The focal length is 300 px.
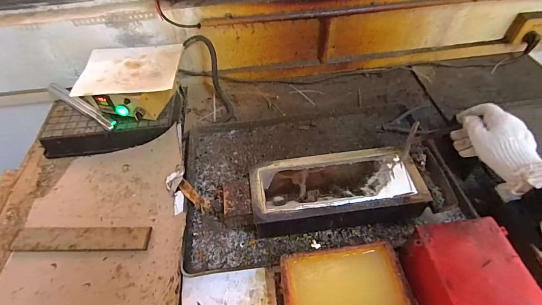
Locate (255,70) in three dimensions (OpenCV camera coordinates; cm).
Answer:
(-5.1, -26.8, 97.9)

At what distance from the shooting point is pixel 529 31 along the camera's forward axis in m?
0.948

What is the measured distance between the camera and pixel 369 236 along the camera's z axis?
60.9cm

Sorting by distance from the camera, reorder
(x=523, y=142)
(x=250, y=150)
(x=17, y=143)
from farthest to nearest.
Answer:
1. (x=17, y=143)
2. (x=250, y=150)
3. (x=523, y=142)

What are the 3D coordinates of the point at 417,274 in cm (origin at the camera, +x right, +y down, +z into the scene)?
(24.8, 20.5, 50.8)

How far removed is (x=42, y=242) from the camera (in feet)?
2.152

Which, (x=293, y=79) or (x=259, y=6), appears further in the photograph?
(x=293, y=79)

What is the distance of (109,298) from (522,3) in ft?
4.404

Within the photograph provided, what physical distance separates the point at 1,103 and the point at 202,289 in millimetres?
1350

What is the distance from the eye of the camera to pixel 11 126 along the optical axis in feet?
4.502

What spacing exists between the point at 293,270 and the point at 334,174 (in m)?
0.205

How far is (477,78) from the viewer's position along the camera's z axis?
3.159ft

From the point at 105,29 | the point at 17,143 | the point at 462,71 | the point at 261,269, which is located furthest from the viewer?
the point at 17,143

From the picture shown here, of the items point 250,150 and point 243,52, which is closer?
point 250,150

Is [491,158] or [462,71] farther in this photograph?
[462,71]

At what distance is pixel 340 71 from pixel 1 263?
3.364 feet

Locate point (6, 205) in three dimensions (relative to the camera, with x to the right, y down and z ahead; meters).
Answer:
(-0.635, 0.127, 0.722)

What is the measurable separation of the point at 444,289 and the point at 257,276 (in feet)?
1.031

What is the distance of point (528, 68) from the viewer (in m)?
0.968

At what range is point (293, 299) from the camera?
49.1cm

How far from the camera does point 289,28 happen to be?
0.897 meters

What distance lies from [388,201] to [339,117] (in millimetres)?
333

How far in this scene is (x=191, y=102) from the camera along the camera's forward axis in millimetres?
935
